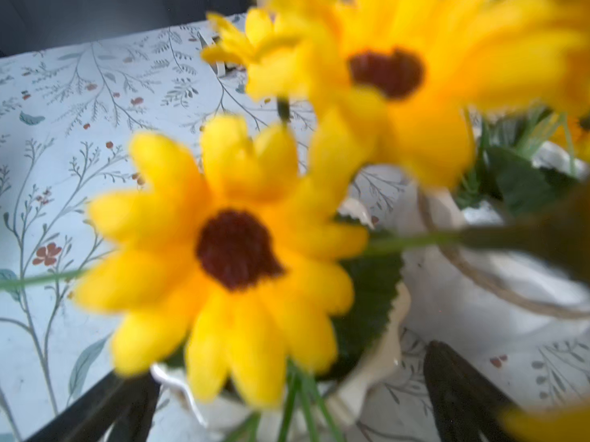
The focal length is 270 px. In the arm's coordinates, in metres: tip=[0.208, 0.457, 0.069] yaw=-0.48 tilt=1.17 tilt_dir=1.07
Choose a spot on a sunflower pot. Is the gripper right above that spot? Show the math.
Sunflower pot: at (372, 378)
Going straight down, the gripper lands at: (293, 386)
Offset right in the image ≈ 0.018 m
Offset up in the image ≈ -0.009 m, after correcting for the viewing angle (in raw pixels, the point is above the landing spot)
Image right, in the arm's axes = (cos(yaw), sin(yaw)) = (cos(-0.48), sin(-0.48)) = (0.887, -0.462)
Image up, in the arm's axes = (-sin(yaw), cos(yaw)) = (0.462, 0.887)
Move = offset right · image right + offset up · image up = 0.018 · (0.887, -0.462) + (-0.009) · (0.462, 0.887) = (0.012, -0.016) m
Target = tip + move = (0.208, 0.457) + (0.012, -0.016) = (0.220, 0.441) m
Distance to move = √(0.012² + (-0.016)²) = 0.02000 m
Lined up (within 0.02 m)? 0.02000 ≥ 0.02, so no
